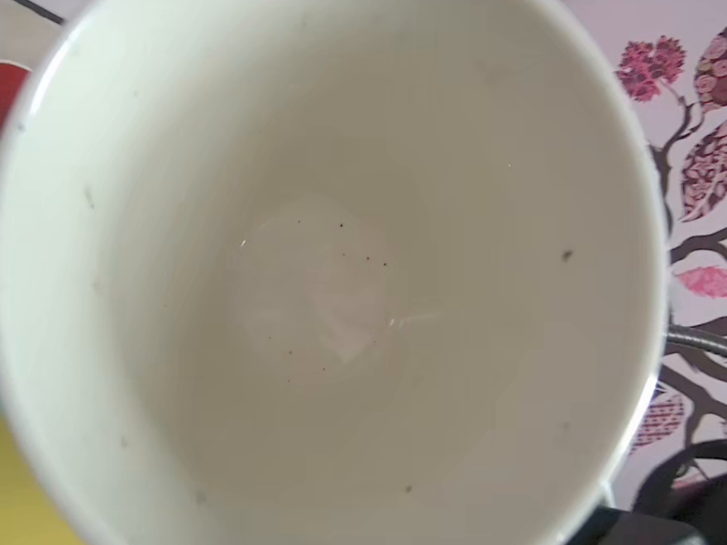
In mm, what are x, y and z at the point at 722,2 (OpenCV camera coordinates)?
(453, -323, 745)

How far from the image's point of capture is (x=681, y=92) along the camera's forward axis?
0.753 m

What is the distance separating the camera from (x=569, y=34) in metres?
0.069

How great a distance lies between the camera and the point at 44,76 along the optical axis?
5.9 cm

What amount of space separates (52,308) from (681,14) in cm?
89.3

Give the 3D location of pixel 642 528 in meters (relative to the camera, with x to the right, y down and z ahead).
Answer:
(0.083, 0.072, 0.177)

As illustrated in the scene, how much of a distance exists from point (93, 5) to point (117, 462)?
51mm

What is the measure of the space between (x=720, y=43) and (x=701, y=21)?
0.037 meters

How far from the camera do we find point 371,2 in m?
0.074

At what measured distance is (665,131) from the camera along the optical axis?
75.7cm

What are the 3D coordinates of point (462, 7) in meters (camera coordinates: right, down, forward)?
(0.012, -0.032, 0.072)

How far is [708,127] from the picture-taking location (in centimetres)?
73.7

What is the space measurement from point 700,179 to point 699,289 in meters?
0.130

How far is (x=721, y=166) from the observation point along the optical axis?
2.381 ft

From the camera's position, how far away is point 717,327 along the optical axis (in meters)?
0.710

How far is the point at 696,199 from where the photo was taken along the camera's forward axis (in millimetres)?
734
